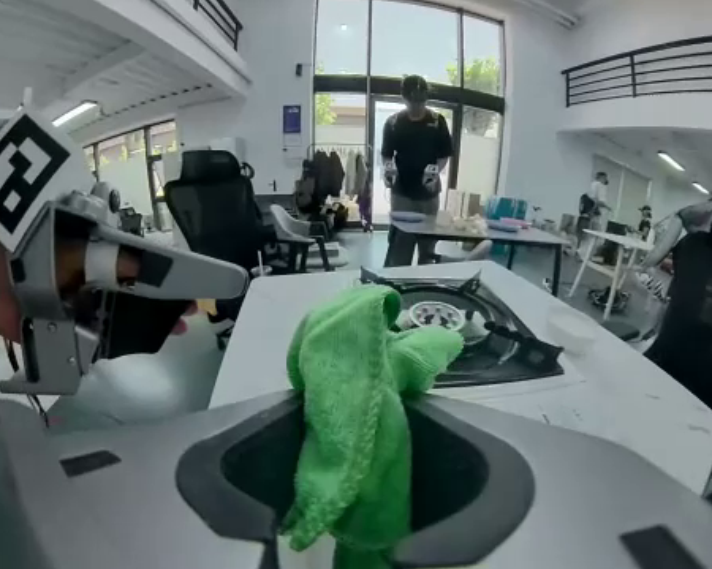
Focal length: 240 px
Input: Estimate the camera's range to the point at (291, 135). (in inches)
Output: That's 130.2 in.
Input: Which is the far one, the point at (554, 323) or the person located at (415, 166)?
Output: The person located at (415, 166), I'd say.
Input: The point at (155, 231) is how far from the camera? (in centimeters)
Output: Looks like 381.9 cm.
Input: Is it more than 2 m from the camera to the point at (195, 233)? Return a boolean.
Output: false
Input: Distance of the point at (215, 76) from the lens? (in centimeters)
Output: Looks like 210.6 cm.
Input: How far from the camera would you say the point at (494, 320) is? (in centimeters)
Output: It's about 26.2 cm away.
